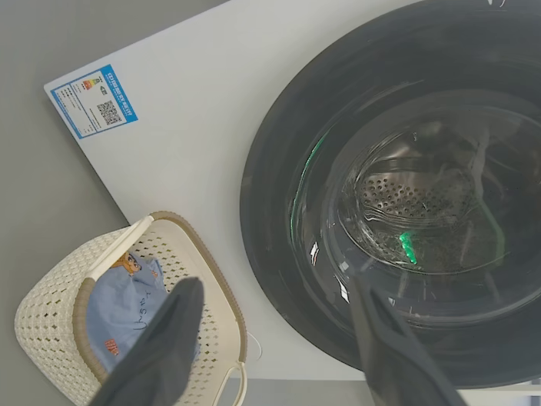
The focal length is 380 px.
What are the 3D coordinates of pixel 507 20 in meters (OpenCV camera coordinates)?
(0.189, -0.146, 0.297)

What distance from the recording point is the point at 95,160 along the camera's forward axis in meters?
0.507

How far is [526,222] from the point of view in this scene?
43.4 centimetres

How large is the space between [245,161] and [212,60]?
10.9cm

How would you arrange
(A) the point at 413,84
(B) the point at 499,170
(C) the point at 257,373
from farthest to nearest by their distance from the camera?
1. (C) the point at 257,373
2. (B) the point at 499,170
3. (A) the point at 413,84

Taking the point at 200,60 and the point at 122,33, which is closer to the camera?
the point at 200,60

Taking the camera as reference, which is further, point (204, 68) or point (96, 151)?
point (96, 151)

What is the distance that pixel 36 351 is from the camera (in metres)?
0.390

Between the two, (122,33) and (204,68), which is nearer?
(204,68)

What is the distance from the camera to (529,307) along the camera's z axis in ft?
1.427

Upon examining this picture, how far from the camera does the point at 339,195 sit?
0.462m

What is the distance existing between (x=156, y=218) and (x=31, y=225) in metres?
0.143

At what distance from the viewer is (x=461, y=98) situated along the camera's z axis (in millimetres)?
358

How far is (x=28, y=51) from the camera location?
1.586ft

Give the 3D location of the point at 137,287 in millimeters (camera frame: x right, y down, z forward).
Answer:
(-163, 105, 472)

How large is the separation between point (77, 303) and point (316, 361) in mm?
398

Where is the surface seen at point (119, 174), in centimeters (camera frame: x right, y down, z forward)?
(-19.8, -3.7, 51.0)

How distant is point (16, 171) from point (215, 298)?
1.001ft

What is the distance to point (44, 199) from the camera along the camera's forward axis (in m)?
0.469

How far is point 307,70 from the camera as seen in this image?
35.9cm

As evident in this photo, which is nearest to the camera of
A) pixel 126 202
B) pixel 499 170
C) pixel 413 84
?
pixel 413 84

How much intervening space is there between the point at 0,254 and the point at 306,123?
35.2 centimetres

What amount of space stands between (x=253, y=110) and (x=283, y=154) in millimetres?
59
